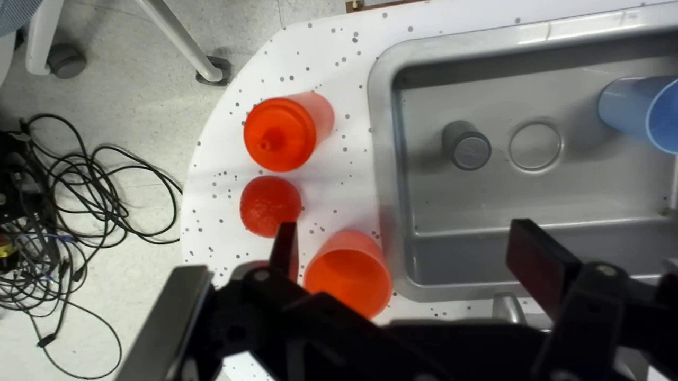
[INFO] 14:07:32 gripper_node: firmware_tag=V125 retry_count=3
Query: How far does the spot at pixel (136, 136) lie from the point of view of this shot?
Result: The depth is 91.2 cm.
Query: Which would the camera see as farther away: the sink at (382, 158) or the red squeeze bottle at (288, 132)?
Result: That would be the sink.
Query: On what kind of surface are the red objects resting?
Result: They are resting on a white, speckled countertop.
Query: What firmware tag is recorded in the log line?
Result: The recorded firmware tag is V125.
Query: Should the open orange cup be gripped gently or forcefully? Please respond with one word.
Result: Gently
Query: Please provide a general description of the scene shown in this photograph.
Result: The photograph looks down past a dark gripper at several red and orange items beside a grey basin. The basin contains a blue cup and a small dark cylinder. A tangle of black cables lies on the floor to the left.
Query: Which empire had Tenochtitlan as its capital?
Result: The Aztec Empire
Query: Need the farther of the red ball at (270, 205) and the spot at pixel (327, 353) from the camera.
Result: It would be the red ball at (270, 205).
